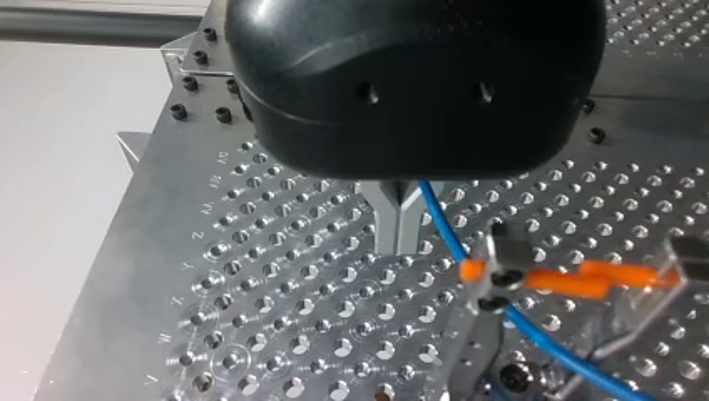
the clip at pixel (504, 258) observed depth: 0.068 m
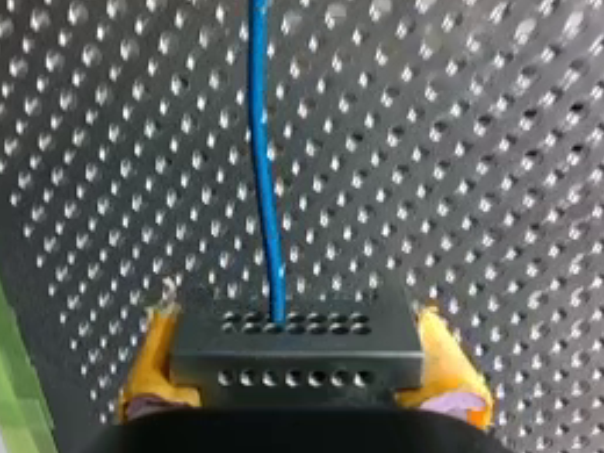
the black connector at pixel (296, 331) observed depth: 0.119 m
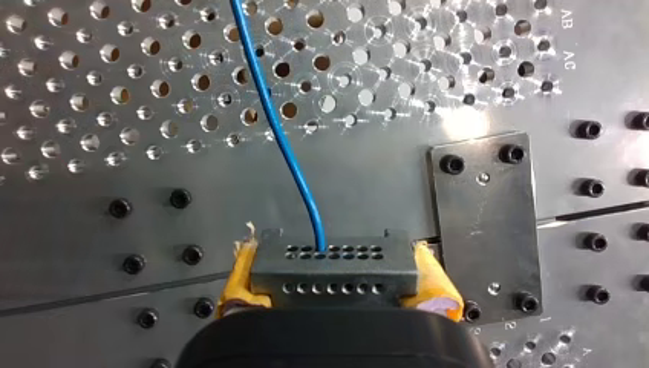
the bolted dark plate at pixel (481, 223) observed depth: 0.242 m
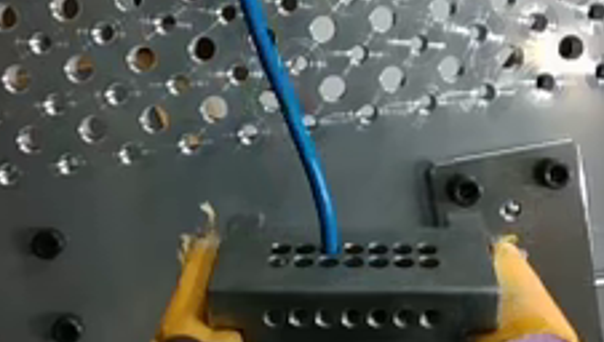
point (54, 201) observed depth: 0.272 m
